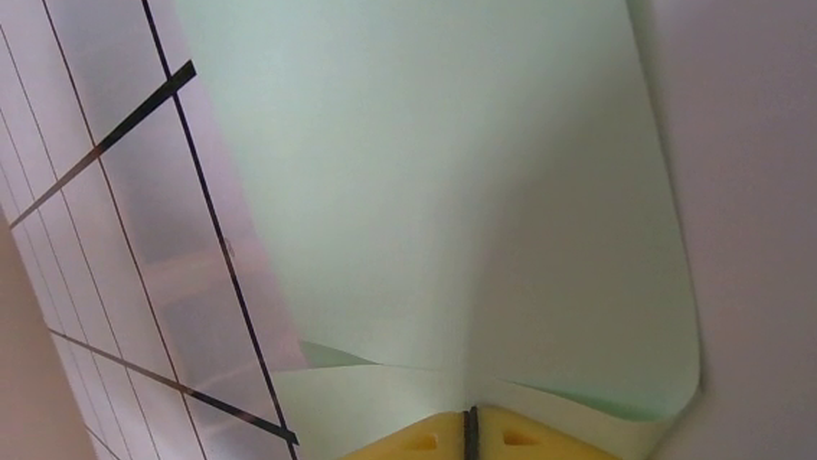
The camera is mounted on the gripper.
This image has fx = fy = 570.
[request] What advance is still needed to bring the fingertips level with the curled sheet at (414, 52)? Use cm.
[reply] 1.6
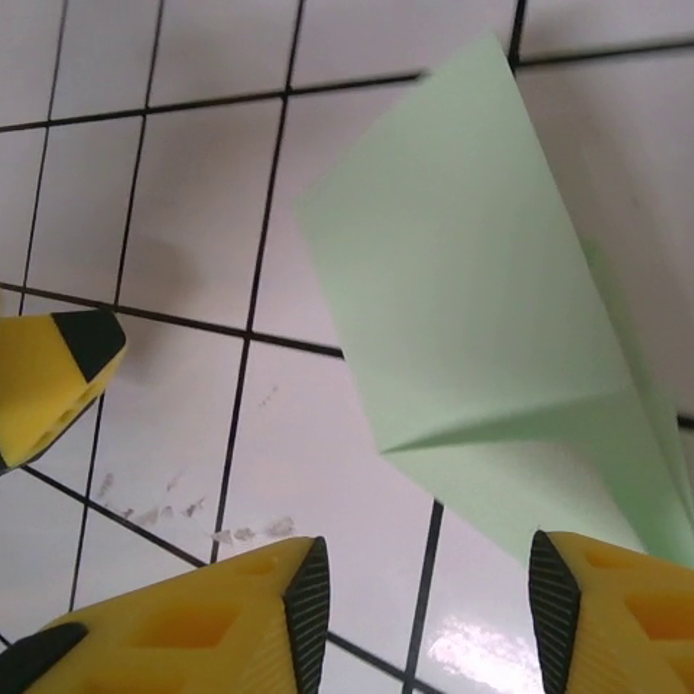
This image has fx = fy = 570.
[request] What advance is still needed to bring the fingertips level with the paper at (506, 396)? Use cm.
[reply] 8.2
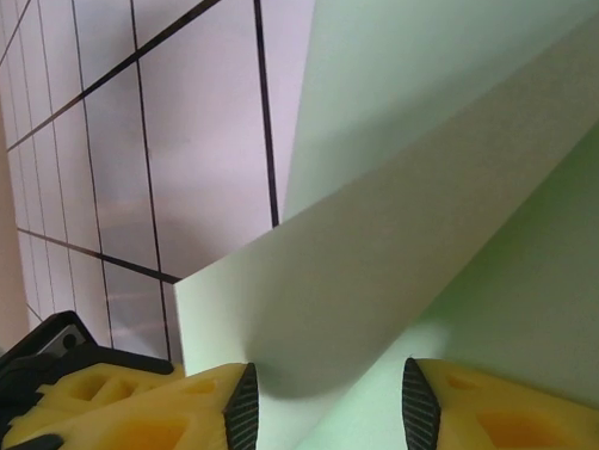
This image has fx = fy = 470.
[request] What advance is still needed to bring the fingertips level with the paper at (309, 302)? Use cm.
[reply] 1.3
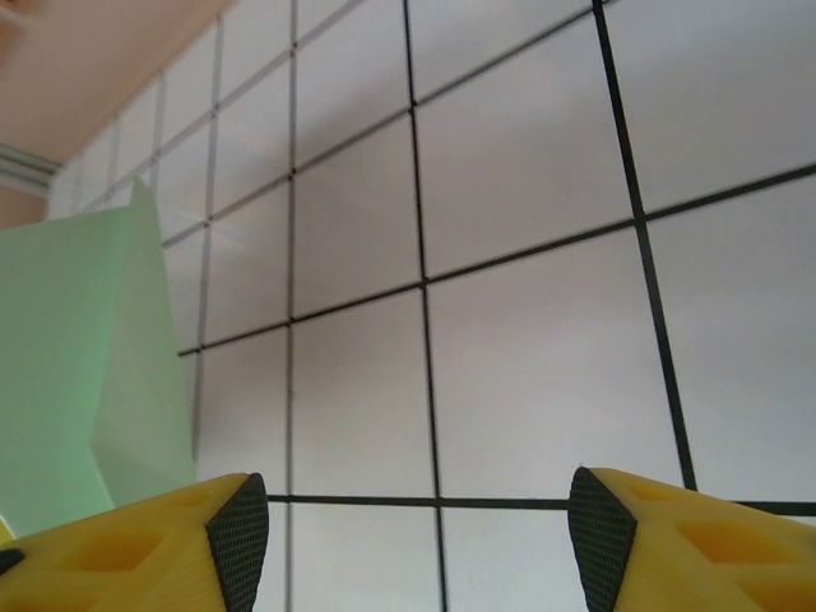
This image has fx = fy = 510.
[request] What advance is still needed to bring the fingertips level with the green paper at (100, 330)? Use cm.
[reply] 7.2
